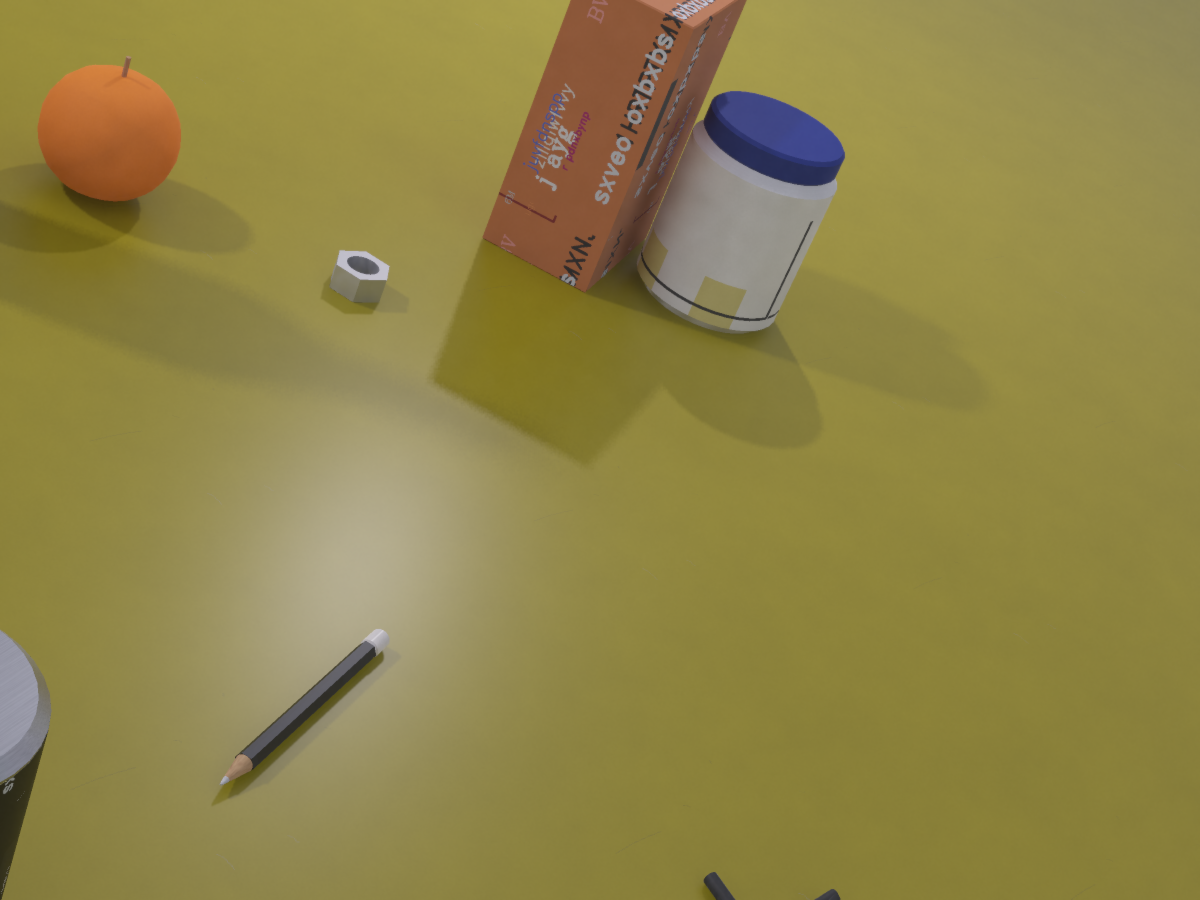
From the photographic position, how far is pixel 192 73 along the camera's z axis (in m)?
1.076

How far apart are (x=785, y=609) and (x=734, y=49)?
69.8 centimetres

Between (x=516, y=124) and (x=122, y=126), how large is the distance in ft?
1.122

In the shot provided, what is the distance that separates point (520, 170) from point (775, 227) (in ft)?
0.456

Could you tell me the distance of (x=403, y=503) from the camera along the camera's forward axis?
0.813 m

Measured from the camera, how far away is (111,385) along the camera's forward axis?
0.807m

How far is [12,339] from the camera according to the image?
0.808m

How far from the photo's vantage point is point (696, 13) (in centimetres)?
96.7

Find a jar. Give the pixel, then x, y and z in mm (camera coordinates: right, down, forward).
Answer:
[740, 212], at (74, -125, 1004)

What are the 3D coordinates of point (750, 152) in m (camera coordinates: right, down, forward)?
(0.079, -0.155, 0.992)

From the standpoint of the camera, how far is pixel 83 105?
2.911ft

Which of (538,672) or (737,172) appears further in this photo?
(737,172)

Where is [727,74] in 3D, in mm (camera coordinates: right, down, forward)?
(93, -275, 1390)

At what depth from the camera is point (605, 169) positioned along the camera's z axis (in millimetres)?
995

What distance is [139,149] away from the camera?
2.937 ft

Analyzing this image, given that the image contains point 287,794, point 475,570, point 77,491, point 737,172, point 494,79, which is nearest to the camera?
point 287,794

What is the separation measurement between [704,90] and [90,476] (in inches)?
17.63

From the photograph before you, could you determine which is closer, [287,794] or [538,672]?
[287,794]
